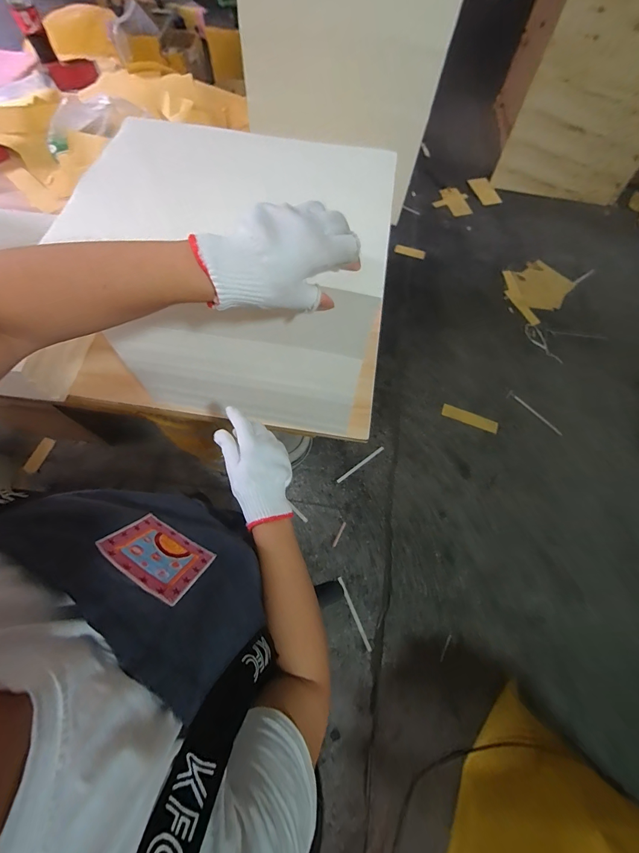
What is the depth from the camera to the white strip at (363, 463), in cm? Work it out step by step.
Edges: (336, 483), (383, 447)
Real span parallel to the image plane ≈ 26.2 cm
Apparent span = sqrt((383 - 336)^2 + (483 - 447)^2) = 59 px
Focal length ≈ 340 px
Distance from the camera = focal length * real span / apparent span = 340 * 26.2 / 59 = 151.0 cm
